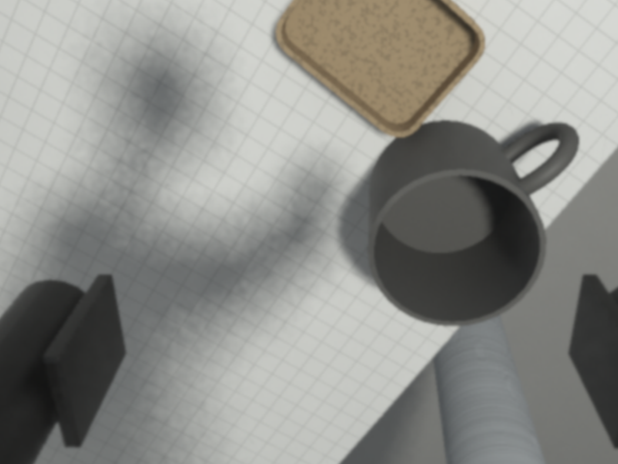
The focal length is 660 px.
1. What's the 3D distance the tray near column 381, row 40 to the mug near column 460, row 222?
121 millimetres
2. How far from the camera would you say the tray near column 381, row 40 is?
362 millimetres
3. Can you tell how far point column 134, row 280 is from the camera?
449 millimetres
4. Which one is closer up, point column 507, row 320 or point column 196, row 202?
point column 196, row 202
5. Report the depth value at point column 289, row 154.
400 millimetres
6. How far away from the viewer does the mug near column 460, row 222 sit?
404 millimetres
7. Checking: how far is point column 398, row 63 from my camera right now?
367 millimetres
